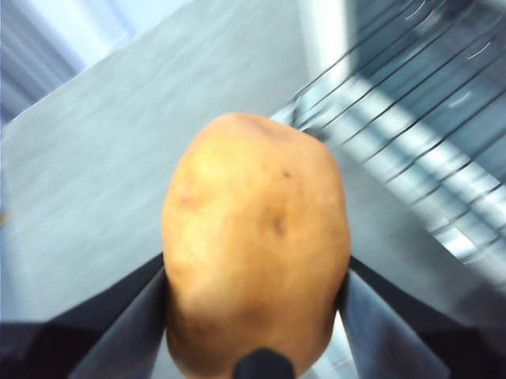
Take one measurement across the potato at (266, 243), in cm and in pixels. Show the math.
Actual span ≈ 5.3 cm
Endpoints: (163, 248), (348, 240)
Apparent span = √((348 - 163)² + (248 - 240)²) = 185 px
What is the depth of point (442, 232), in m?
0.296
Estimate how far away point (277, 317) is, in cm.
9.1
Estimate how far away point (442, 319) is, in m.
0.085
